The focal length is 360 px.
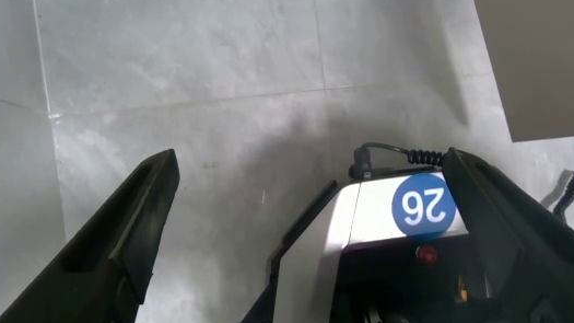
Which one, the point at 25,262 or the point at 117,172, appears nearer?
the point at 25,262

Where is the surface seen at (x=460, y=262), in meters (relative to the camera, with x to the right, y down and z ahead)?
(0.253, 0.147, 0.517)

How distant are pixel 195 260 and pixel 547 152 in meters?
0.805

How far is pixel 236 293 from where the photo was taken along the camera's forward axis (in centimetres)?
73.1

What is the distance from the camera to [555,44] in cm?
55.7

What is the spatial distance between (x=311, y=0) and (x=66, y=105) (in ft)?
1.825

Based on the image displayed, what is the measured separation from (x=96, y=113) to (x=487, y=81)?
2.759 ft

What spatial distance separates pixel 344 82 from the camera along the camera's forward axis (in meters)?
0.777

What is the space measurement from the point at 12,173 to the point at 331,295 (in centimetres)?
56.5

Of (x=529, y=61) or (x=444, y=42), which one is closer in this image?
(x=529, y=61)

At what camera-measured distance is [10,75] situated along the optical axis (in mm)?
631

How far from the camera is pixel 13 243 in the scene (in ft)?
1.896

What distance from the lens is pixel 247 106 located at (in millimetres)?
757

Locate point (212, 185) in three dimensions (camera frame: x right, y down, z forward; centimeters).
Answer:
(-15.6, 5.0, 74.2)

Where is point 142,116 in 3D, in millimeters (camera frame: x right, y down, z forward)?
(-301, -93, 745)

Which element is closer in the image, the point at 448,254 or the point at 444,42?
the point at 448,254

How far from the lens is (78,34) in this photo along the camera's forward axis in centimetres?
74.0

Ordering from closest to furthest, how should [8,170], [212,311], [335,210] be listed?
[335,210], [8,170], [212,311]

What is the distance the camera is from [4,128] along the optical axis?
597mm

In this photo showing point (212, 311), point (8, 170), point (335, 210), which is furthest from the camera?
point (212, 311)

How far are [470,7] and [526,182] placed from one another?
40.7 centimetres

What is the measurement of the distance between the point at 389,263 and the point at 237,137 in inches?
15.74

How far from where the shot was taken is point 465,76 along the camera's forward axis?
2.619 ft
